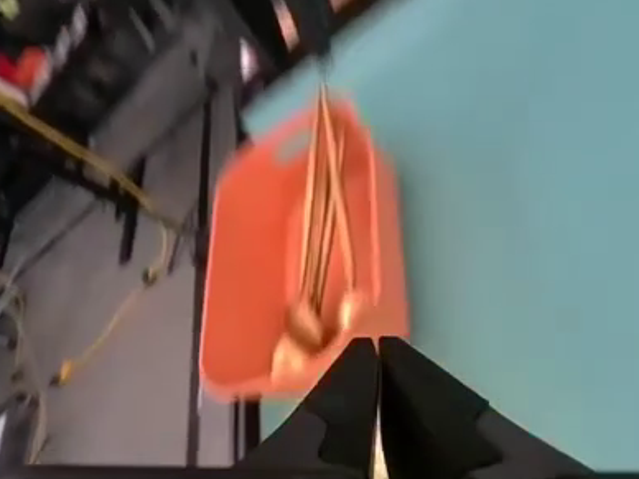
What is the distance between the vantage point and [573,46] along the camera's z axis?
361 mm

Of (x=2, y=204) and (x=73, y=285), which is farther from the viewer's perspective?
(x=2, y=204)

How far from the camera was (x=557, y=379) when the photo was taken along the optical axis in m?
0.283

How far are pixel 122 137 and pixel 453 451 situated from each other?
3878 millimetres

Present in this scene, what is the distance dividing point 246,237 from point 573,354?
0.270 meters

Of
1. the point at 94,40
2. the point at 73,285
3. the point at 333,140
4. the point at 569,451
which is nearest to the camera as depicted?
the point at 569,451

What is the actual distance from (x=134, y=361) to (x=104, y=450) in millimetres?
390

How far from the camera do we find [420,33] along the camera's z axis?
47.8 centimetres

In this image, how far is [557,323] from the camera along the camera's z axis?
295mm

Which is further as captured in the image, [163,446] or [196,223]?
[196,223]

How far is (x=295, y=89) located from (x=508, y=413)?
402 mm

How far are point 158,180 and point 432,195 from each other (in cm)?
274.9

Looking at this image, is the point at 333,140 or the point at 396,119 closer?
the point at 333,140

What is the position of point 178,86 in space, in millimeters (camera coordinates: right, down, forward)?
(-853, -926, 3279)

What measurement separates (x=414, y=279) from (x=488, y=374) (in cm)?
9.0

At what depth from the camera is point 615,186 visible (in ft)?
0.997

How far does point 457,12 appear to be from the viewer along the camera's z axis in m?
0.456

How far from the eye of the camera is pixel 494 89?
39.4cm

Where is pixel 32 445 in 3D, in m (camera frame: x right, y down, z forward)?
(-1.524, 1.092, 2.766)

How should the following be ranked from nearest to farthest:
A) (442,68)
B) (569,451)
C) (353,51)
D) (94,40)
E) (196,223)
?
(569,451)
(442,68)
(353,51)
(94,40)
(196,223)

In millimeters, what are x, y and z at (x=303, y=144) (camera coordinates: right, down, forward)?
(-13, -77, 437)

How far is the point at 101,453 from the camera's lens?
88.85 inches

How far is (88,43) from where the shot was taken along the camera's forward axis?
73.18 inches
